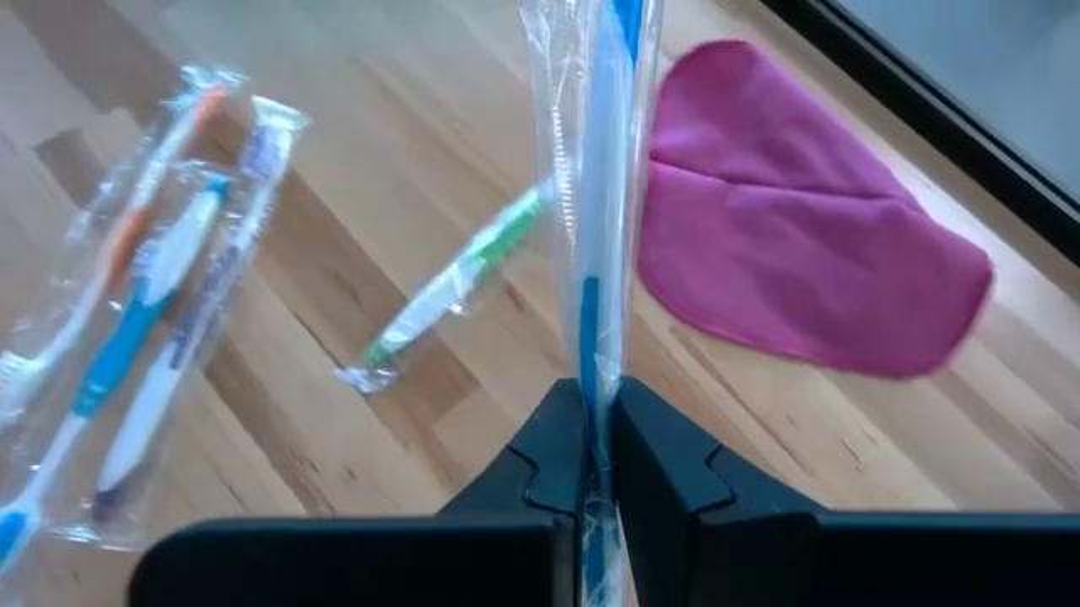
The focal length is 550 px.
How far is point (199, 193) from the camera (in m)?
0.26
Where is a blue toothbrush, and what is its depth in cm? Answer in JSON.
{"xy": [159, 284], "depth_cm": 24.0}
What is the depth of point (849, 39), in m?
0.36
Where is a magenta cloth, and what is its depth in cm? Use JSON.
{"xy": [800, 260], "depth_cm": 29.4}
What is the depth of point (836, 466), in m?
0.26
